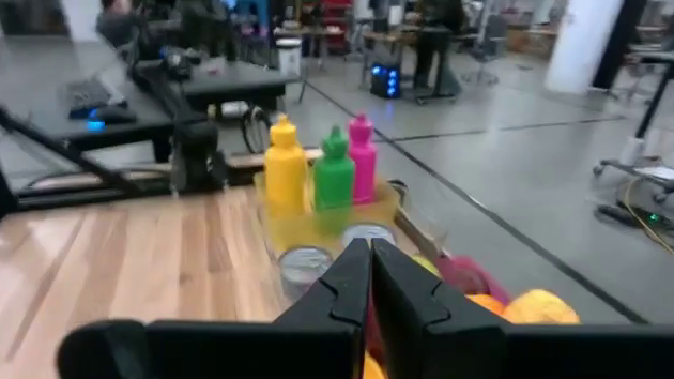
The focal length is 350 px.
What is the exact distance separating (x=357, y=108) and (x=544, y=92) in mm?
3380

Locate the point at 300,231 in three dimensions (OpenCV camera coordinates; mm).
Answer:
(-64, 74, 607)

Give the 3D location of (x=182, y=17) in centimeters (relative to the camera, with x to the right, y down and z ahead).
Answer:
(-23.3, -25.9, 52.3)

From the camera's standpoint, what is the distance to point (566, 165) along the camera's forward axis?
3237mm

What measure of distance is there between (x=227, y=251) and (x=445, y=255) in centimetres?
37.2

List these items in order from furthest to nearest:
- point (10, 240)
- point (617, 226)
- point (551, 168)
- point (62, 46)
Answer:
point (62, 46) > point (551, 168) > point (617, 226) > point (10, 240)

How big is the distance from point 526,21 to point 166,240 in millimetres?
6709

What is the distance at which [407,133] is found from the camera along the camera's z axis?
384.4cm

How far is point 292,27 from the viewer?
562.4 cm

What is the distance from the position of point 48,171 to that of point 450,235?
6.493 ft

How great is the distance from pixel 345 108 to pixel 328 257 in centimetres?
420.7

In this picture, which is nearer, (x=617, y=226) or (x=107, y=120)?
(x=107, y=120)

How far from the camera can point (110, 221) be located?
2.186 feet

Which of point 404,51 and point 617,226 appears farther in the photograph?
point 404,51

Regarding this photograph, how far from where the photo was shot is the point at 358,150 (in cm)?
67.1

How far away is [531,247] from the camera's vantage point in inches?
81.95

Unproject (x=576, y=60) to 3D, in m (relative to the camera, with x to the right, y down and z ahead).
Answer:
(3.685, -1.987, 5.357)

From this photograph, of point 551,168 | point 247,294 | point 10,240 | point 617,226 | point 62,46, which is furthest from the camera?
point 62,46

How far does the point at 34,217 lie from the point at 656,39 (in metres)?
7.250

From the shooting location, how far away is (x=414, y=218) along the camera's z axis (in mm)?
678

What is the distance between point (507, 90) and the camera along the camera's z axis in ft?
18.968

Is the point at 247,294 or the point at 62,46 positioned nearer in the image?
the point at 247,294

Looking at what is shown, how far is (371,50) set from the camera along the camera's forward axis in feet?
18.168
